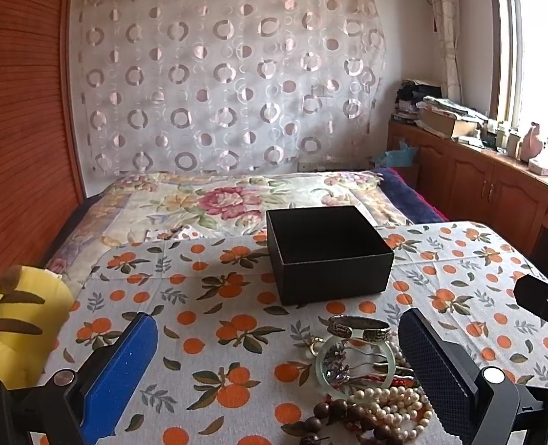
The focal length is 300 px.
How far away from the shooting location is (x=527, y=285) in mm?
115

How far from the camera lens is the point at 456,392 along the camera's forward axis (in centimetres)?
6.3

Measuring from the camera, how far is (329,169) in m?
2.286

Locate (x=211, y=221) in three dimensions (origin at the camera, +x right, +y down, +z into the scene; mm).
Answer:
(-231, -3, 1093)

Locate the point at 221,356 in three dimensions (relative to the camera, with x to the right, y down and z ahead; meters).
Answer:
(-0.050, 0.126, 0.260)

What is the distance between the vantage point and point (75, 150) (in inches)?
43.54

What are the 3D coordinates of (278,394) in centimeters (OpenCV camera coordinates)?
(0.4, 14.5, 22.4)

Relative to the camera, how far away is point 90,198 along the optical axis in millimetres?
1204

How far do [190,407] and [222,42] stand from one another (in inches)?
83.85

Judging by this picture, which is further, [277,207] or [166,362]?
[277,207]

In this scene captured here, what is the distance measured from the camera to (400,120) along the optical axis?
2.118m

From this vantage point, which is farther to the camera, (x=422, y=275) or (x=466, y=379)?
(x=422, y=275)

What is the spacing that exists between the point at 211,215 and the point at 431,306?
3.079 ft

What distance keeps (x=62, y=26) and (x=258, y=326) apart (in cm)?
135.4

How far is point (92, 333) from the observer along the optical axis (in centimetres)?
26.9

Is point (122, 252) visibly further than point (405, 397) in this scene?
Yes

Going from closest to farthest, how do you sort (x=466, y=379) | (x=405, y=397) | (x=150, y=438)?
1. (x=466, y=379)
2. (x=150, y=438)
3. (x=405, y=397)

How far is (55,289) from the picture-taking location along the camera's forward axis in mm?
453

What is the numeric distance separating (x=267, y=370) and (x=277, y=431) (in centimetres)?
6.2

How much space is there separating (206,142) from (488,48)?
2168 mm

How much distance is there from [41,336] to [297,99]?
2.086 meters

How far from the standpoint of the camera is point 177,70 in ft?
5.982

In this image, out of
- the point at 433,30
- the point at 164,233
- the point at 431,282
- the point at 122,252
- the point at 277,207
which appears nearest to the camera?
the point at 431,282
